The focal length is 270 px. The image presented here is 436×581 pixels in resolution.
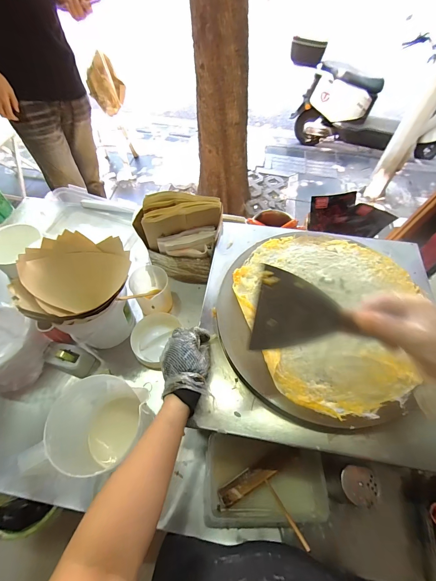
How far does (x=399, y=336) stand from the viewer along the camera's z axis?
0.927 ft

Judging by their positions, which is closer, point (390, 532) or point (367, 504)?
point (367, 504)

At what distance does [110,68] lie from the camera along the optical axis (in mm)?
1047

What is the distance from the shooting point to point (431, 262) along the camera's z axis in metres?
0.780

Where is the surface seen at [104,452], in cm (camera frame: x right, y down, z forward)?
(-22.1, 31.6, 53.3)

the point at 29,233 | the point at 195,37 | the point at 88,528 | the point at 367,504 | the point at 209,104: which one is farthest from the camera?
the point at 209,104

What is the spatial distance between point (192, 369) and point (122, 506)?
17.4cm

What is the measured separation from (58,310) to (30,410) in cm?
26.5

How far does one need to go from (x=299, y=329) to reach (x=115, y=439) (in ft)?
1.548

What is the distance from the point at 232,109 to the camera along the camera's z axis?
1.724 metres

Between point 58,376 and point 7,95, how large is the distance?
1.018 metres

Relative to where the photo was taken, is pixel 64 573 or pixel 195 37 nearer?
pixel 64 573

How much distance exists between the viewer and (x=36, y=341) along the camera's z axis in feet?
2.009

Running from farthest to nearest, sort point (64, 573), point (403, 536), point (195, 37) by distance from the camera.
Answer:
point (195, 37), point (403, 536), point (64, 573)

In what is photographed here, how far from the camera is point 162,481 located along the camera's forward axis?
32.3 centimetres

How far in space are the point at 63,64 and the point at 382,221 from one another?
135.5 cm

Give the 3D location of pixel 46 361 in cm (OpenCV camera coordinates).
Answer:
(-39.8, 16.4, 63.5)

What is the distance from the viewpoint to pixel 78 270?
2.039ft

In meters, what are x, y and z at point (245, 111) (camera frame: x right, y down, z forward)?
(0.179, -1.184, 1.811)

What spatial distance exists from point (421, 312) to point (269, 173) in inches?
103.57

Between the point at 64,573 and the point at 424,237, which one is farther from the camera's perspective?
the point at 424,237

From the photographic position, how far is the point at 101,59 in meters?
1.004

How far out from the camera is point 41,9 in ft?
3.333
